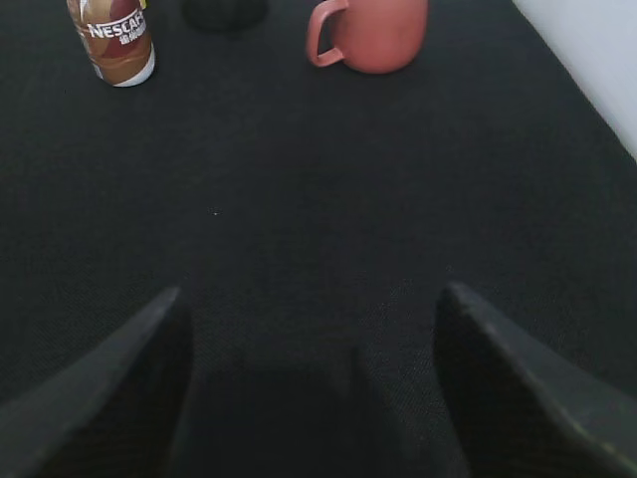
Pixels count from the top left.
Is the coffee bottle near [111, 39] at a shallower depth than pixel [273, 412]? Nope.
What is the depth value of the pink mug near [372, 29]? Approx. 37.4 cm.
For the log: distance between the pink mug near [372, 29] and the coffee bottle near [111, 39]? Approx. 19.3 cm.
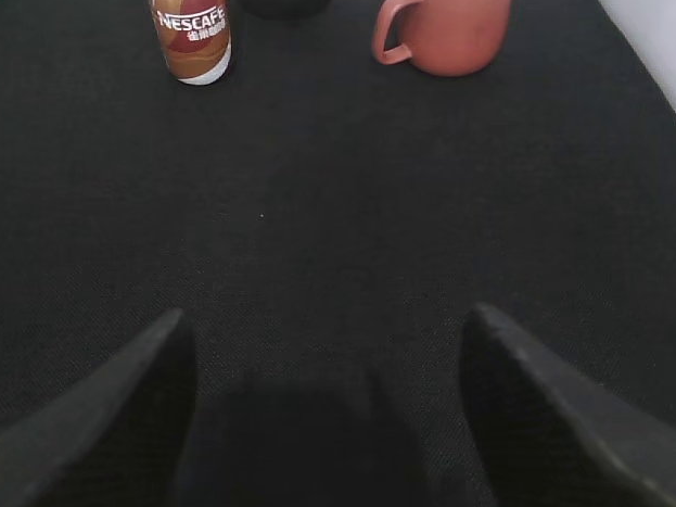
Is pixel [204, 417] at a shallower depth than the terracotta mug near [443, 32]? Yep.
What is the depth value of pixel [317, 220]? Approx. 31.3 cm.
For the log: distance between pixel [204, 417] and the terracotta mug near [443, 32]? Approx. 29.1 cm.
